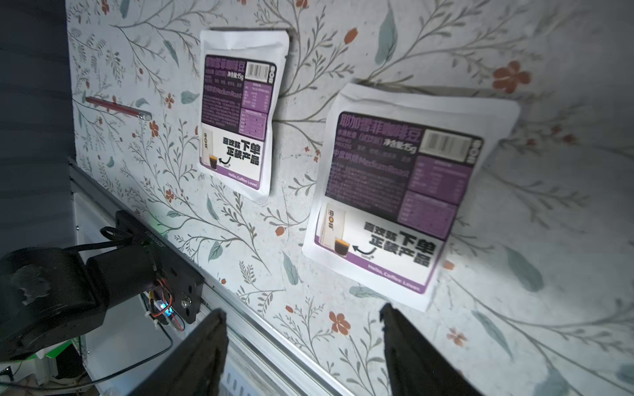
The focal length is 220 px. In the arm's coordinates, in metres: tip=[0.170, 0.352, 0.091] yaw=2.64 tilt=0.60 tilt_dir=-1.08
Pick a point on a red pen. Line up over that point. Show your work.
Red pen: at (116, 108)
Going straight down, the gripper lands at: (359, 258)
Offset right in the picture: about -0.337 m
Offset up in the picture: about 0.126 m
Picture right, in the arm's axes = (cos(yaw), sin(yaw)) = (cos(2.64), sin(2.64)) = (-0.877, 0.481)
Picture up, in the arm's axes = (-sin(yaw), cos(yaw)) = (-0.481, -0.877)
Move = offset right * picture right + offset up * picture up = -0.337 * (-0.877, 0.481) + 0.126 * (-0.481, -0.877) = (0.235, -0.273) m
Target = tip + move = (0.170, 0.352) + (0.235, -0.273) = (0.405, 0.079) m
Distance to move = sqrt(0.235^2 + (-0.273)^2) = 0.360 m
Already lined up (within 0.02 m)? 0.360 >= 0.02, so no
